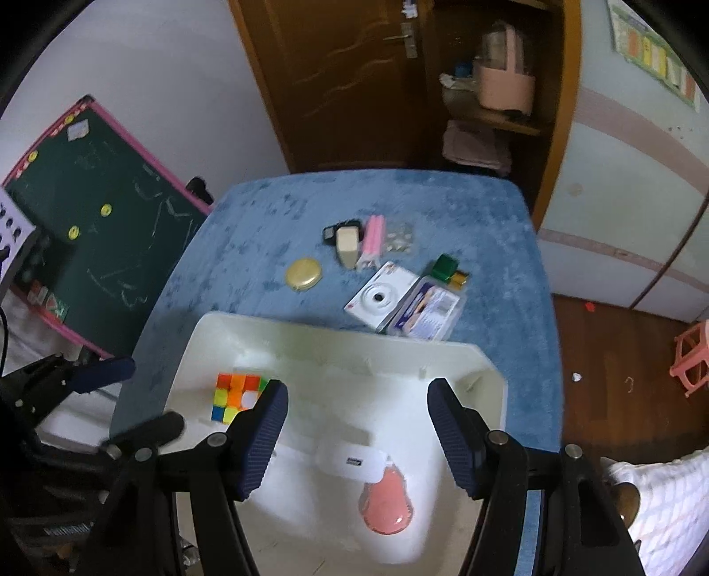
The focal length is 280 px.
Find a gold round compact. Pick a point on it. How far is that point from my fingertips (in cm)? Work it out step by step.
Where the fingertips would meet: at (360, 389), depth ≈ 12.9 cm
Gold round compact: at (304, 274), depth ≈ 36.5 cm
Forward = object depth - fingertip depth = 36.5 - 12.9 = 23.6 cm
Right of the fingertips ≈ -7.5 cm
Down from the fingertips ≈ -9.0 cm
Total distance = sqrt(forward^2 + right^2 + down^2) = sqrt(23.6^2 + (-7.5)^2 + (-9.0)^2) = 26.3 cm
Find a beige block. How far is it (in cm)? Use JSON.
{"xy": [347, 244], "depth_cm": 33.1}
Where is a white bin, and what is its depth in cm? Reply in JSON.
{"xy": [488, 377], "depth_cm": 21.7}
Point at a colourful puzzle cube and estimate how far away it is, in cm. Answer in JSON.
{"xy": [237, 397], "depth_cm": 24.5}
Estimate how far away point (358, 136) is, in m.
1.207
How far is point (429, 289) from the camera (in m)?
0.299
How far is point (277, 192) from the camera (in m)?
0.514
